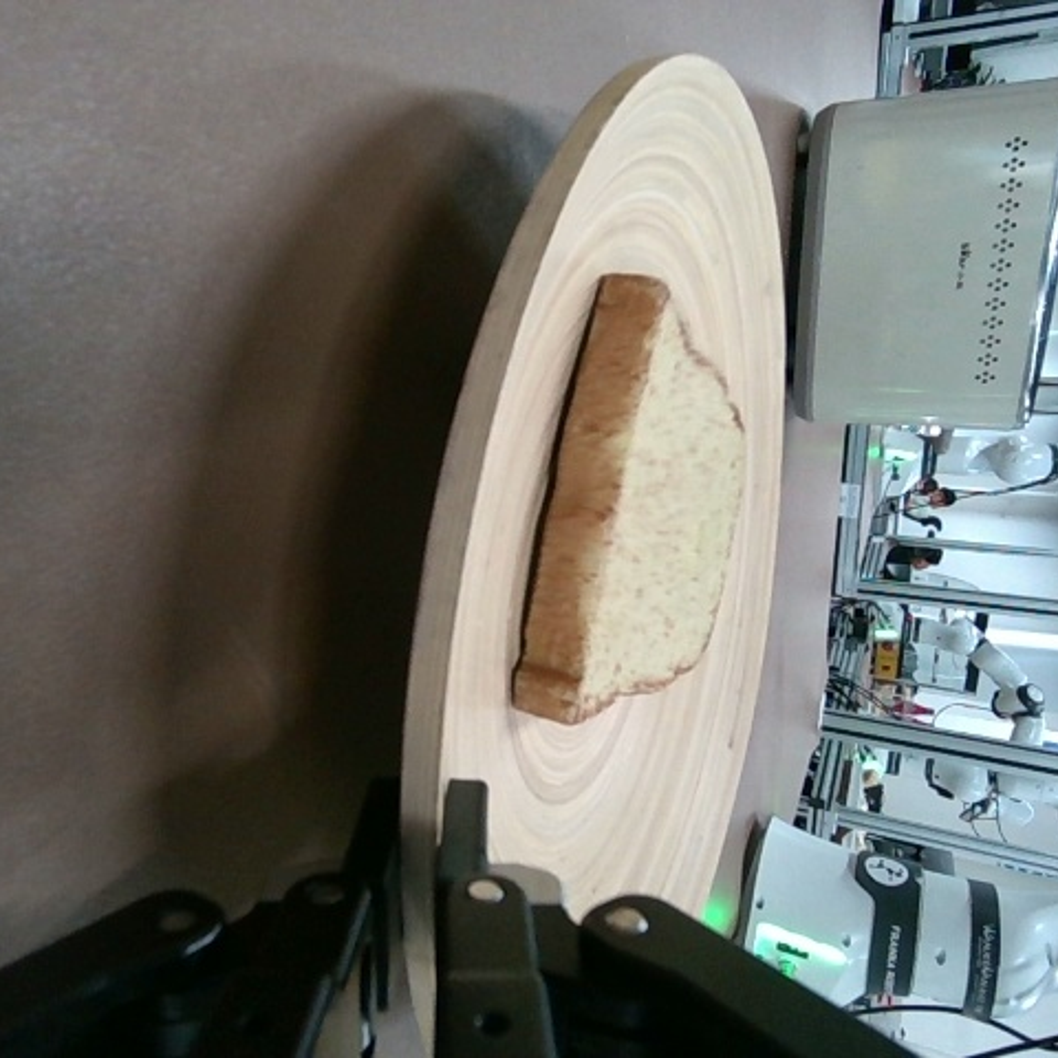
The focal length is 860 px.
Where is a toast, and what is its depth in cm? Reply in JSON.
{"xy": [638, 516], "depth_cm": 23.3}
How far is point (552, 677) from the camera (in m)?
0.217
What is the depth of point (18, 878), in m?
0.118
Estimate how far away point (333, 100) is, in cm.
16.2
